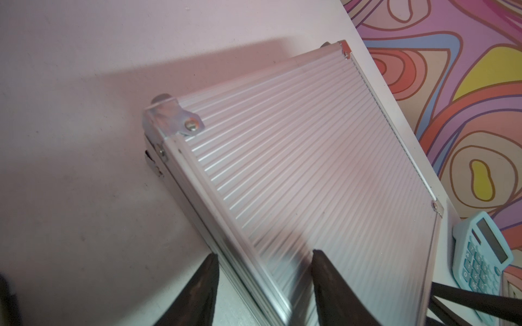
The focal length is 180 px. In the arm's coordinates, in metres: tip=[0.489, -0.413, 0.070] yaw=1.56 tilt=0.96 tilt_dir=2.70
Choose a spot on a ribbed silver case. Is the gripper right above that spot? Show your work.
Ribbed silver case: pixel (296, 175)
Spot straight below the gripper: (261, 263)
Offset right in the picture ~ 0.017 m
Offset up in the picture ~ 0.043 m
Picture right, in the arm's axes = (cos(yaw), sin(yaw)) = (cos(1.56), sin(1.56)) = (0.011, 1.000)
Picture up, in the arm's axes = (-sin(yaw), cos(yaw)) = (-1.000, 0.011)
Move = offset right * picture right + offset up * picture up = 0.017 * (0.011, 1.000) + 0.043 * (-1.000, 0.011) = (-0.043, 0.017) m
New position = tip + move = (0.489, -0.413) + (-0.043, 0.017) = (0.446, -0.396) m
Distance to move = sqrt((-0.043)**2 + 0.017**2) = 0.046 m
Lined up (within 0.02 m)? 0.046 >= 0.02, so no
